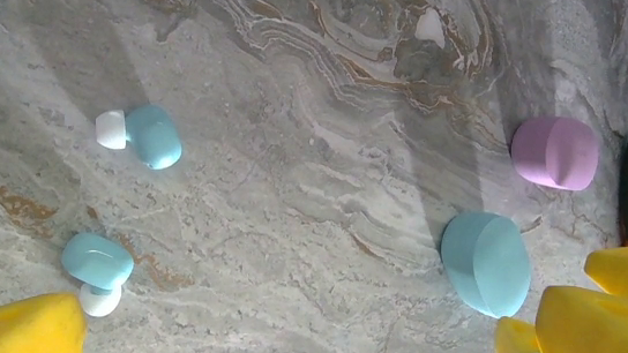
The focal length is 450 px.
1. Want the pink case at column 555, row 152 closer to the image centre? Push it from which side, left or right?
right
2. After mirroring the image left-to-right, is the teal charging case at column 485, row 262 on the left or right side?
left
